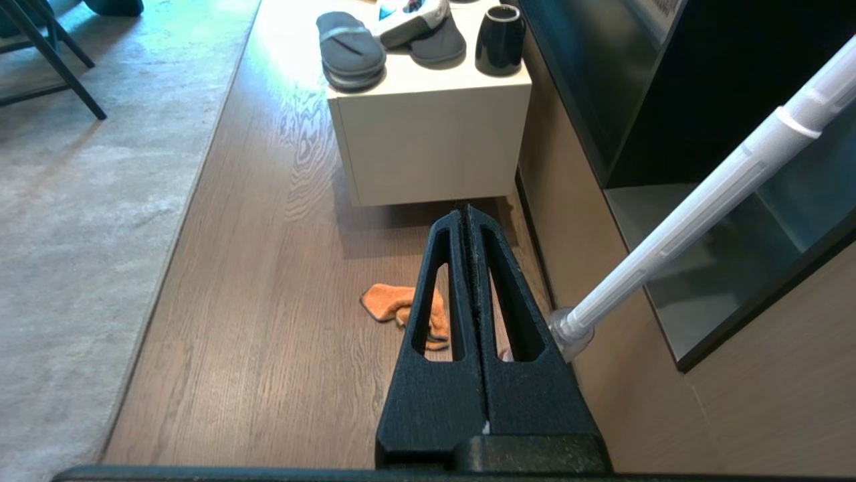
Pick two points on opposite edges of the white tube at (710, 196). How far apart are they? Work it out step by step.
Real size ≈ 3.4 cm
Opposite edges: (700, 185), (726, 213)
Size in pixels = √((726 − 700)² + (213 − 185)²) = 38 px
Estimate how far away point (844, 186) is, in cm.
51.1
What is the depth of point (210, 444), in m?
0.796
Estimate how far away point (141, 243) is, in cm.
108.2
